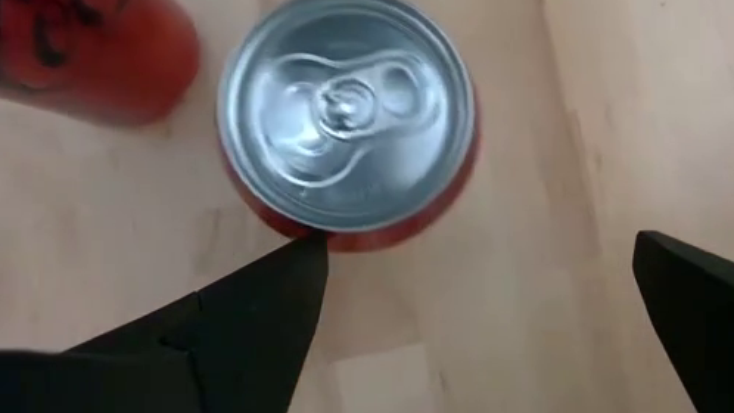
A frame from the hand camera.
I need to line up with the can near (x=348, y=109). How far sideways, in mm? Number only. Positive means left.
+31

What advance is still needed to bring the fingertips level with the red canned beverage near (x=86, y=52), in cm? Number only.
5.4

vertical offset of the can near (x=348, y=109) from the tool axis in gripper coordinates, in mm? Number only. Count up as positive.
+30

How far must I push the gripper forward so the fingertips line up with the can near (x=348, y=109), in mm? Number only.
8

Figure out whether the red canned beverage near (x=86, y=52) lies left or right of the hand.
left

